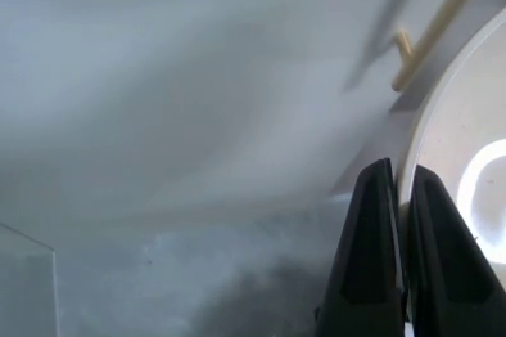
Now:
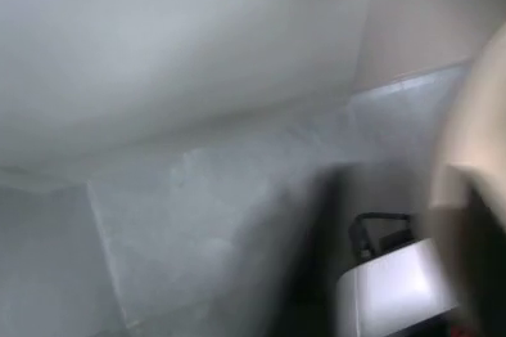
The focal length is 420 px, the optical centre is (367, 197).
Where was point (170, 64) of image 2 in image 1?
[208, 161]
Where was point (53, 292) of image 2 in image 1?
out of view
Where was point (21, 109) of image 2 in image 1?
[73, 181]
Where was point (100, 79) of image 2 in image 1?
[151, 165]
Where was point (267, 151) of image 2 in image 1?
[236, 239]
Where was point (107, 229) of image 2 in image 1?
[64, 300]
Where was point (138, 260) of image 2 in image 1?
[90, 334]
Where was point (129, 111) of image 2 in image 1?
[150, 192]
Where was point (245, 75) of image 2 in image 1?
[256, 175]
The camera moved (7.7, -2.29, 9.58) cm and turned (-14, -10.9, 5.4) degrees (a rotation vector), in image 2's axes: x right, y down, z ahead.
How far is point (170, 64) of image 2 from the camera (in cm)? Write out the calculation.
Match in image 1: (208, 161)
Lens distortion: small
Corrected for the turn = (208, 161) rotated by (14, 10.9, -5.4) degrees = (282, 70)
Shift in x = 282 - 170 = 112 px
Pixels from centre = 282 - 367 = -85 px
Depth = (focal length * move right - pixels from centre * move ahead) / shift = (420 * 7.7 - (-85) * 9.58) / 112 = (3234 - (-814.3)) / 112 = 4048.3 / 112 = 36.1 cm
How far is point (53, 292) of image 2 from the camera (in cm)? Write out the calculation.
Match in image 1: out of view, so can't triangulate
Depth: about 52.4 cm
